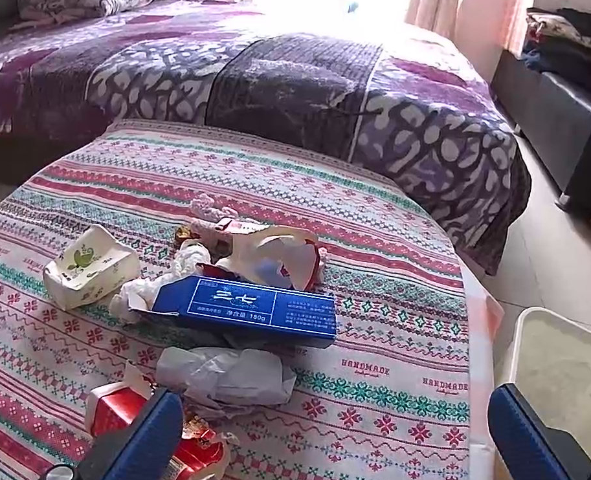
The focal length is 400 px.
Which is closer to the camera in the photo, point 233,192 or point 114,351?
point 114,351

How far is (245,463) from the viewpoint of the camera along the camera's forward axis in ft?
0.80

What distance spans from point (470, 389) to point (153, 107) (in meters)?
0.68

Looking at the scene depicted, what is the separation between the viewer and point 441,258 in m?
0.45

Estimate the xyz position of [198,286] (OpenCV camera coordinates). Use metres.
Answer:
(-0.071, 0.032, 0.282)

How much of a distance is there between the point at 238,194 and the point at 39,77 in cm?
66.4

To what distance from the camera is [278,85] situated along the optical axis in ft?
2.11

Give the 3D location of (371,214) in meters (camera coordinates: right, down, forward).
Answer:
(0.094, -0.033, 0.491)

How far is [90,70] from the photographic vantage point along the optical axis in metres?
0.70

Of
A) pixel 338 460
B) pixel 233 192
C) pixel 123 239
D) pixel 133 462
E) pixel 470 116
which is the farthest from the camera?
pixel 470 116

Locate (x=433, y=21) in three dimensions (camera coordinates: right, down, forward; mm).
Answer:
(805, -1382, 2105)

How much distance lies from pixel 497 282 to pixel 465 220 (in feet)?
1.07

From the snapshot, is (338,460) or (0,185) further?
(0,185)

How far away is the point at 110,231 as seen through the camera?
416mm

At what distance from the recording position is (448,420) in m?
0.28

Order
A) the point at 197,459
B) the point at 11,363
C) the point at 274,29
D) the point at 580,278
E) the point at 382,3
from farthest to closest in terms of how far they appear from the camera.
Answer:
1. the point at 382,3
2. the point at 274,29
3. the point at 580,278
4. the point at 11,363
5. the point at 197,459

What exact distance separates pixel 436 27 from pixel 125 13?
1761 mm

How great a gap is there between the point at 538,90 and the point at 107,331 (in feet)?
6.02

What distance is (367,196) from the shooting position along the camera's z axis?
52.8cm

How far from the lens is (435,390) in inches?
11.84

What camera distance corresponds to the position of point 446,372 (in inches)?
12.40

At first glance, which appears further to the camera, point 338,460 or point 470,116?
point 470,116

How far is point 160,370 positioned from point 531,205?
4.201 feet
